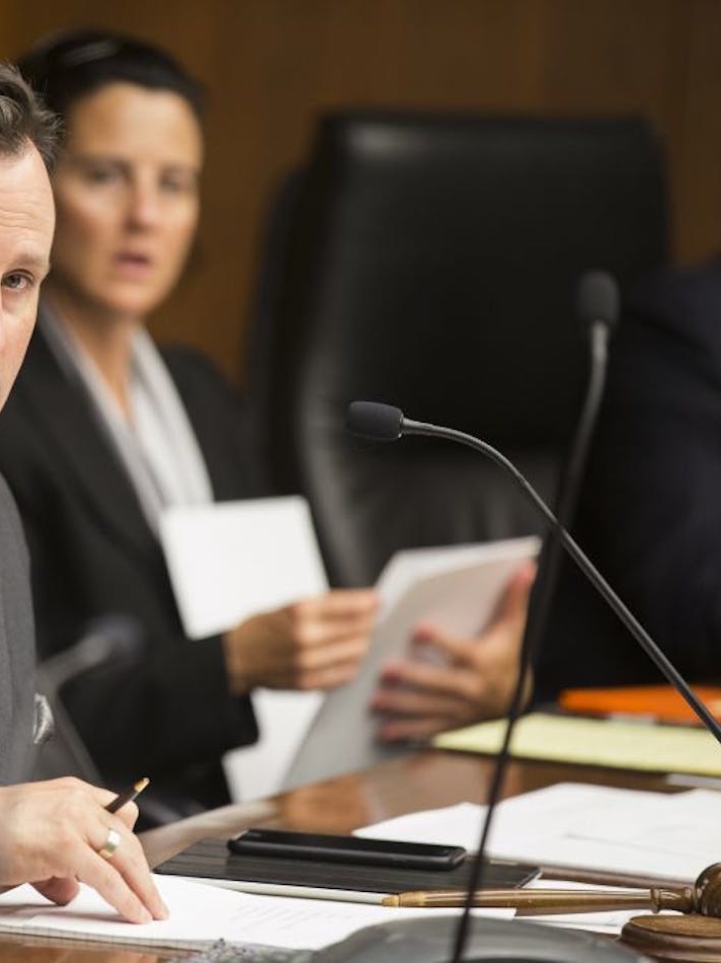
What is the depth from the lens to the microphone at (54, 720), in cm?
545.2
